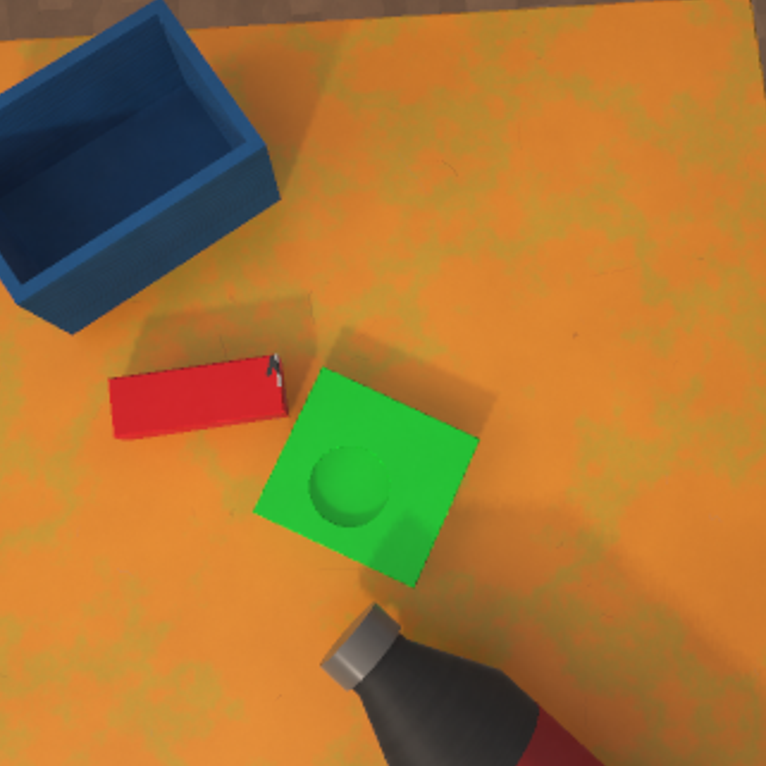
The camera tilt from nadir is 7 deg.
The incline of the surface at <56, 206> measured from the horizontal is 0 deg.
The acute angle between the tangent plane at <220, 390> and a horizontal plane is 0 deg.
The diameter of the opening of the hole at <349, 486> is 3.2 centimeters.
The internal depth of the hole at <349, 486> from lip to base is 0.4 centimeters.
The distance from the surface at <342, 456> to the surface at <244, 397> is 4.5 centimeters.
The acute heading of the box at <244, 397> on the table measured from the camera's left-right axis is 9 deg.
